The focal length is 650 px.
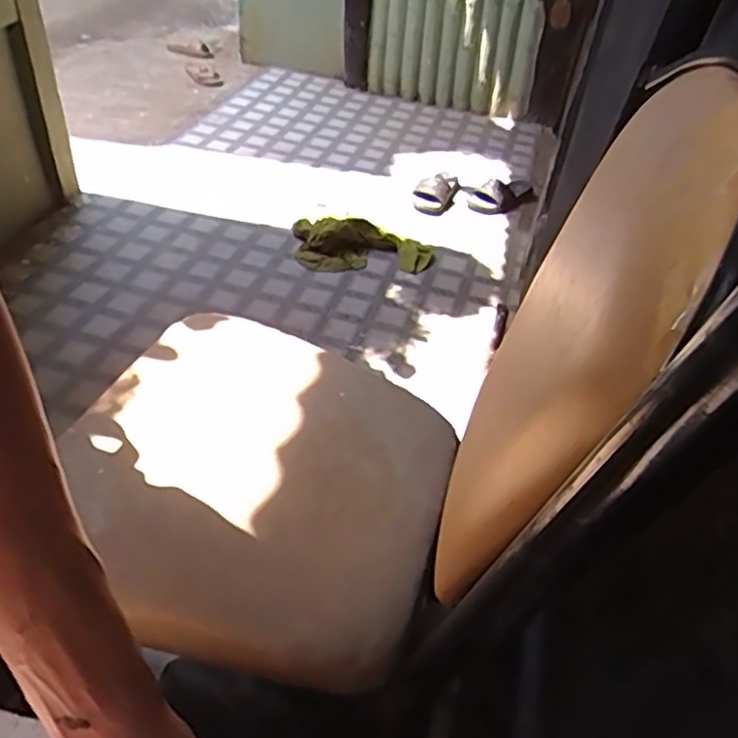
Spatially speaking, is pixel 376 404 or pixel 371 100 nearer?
pixel 376 404

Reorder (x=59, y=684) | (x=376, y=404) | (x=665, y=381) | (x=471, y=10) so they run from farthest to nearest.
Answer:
(x=471, y=10) > (x=376, y=404) > (x=59, y=684) > (x=665, y=381)

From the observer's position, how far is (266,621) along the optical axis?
19.44 inches

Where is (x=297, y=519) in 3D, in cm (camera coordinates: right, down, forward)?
(-6.0, 12.7, 55.1)

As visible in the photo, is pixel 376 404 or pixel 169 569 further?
pixel 376 404

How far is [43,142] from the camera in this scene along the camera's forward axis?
1.660 metres

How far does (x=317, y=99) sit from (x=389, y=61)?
311 millimetres

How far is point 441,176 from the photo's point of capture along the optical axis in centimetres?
207.0

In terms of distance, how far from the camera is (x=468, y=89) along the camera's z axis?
8.229 ft

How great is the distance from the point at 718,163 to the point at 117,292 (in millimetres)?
1474

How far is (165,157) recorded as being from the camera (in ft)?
7.230

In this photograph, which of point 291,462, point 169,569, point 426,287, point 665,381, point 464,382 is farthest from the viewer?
point 426,287

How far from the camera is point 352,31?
2.464m

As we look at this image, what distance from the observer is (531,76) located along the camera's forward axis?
2.411 m

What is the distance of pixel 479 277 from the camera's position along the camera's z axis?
1790 mm

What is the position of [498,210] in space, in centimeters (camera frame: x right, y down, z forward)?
(40.5, -49.5, 204.6)

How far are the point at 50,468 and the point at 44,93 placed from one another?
5.420ft

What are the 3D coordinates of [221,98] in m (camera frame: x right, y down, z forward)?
(-0.566, -1.038, 2.506)

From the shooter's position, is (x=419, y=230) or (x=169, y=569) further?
(x=419, y=230)

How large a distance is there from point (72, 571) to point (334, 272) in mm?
1461

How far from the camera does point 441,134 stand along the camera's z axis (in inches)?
95.55

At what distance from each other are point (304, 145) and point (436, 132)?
521 mm

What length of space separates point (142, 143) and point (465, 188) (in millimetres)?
1075
